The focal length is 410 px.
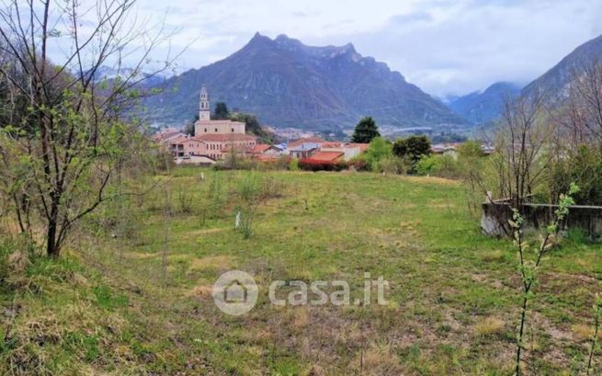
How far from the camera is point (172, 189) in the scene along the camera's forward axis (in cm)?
1413

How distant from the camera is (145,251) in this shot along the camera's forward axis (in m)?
8.44

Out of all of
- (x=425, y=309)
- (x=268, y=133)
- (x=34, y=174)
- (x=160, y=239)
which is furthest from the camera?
(x=268, y=133)

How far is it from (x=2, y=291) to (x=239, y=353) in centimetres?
186

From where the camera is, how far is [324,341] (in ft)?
12.8

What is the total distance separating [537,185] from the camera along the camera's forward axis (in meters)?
7.77

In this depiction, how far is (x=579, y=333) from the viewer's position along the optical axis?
12.8 feet

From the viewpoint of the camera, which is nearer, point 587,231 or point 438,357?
point 438,357

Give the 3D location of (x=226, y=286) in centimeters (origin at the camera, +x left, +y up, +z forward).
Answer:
(104, -137, 566)

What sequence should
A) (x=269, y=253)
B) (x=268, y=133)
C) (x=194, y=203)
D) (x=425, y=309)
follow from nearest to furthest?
1. (x=425, y=309)
2. (x=269, y=253)
3. (x=194, y=203)
4. (x=268, y=133)

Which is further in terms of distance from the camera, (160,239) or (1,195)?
(160,239)

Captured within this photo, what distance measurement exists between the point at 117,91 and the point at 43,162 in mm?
836

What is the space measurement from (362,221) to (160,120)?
294 inches

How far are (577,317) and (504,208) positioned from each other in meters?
3.66

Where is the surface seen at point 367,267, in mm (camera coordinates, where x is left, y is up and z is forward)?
(-1062, -1269, 6527)

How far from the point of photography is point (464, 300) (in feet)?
16.2

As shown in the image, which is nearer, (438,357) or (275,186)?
(438,357)

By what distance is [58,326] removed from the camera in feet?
8.79

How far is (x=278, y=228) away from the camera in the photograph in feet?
33.6

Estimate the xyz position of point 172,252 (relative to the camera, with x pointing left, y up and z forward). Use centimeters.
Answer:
(260, -130, 821)

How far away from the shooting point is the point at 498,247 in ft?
23.6

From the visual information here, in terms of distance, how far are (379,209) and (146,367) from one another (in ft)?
36.1

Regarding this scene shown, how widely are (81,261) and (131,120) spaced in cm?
157
